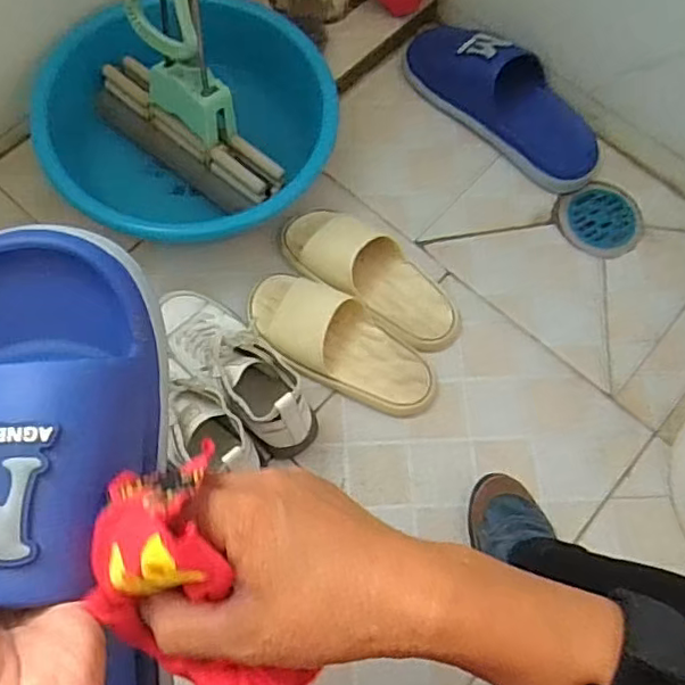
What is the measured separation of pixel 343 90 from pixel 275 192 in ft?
0.77

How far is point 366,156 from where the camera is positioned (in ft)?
3.01

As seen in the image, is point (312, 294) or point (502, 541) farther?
point (312, 294)

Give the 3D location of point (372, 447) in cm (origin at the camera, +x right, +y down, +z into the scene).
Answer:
(3.4, 11.9, 77.2)

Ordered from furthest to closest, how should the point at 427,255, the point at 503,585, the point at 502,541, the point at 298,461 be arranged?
the point at 427,255 → the point at 298,461 → the point at 502,541 → the point at 503,585

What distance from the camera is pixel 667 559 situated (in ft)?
2.41

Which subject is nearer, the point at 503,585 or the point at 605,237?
the point at 503,585

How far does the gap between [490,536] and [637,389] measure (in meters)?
0.27

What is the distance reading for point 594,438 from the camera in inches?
30.51

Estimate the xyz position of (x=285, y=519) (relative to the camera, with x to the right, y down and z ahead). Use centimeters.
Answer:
(-2.2, 6.7, 26.0)

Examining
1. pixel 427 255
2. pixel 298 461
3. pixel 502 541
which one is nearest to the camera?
pixel 502 541

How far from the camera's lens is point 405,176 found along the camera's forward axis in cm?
91.7

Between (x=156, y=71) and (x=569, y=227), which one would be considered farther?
(x=569, y=227)

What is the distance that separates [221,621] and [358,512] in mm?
67

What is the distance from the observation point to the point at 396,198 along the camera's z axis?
0.91m

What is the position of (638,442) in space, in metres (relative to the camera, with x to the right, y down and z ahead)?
(0.337, 0.113, 0.776)

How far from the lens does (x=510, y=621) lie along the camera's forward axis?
9.50 inches

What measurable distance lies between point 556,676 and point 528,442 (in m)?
0.56

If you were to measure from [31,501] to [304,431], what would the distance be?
0.47 m

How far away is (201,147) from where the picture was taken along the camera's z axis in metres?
0.81

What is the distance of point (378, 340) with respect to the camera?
79.6 cm

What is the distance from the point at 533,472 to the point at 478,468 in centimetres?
6.0

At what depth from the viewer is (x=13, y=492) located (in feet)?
0.84
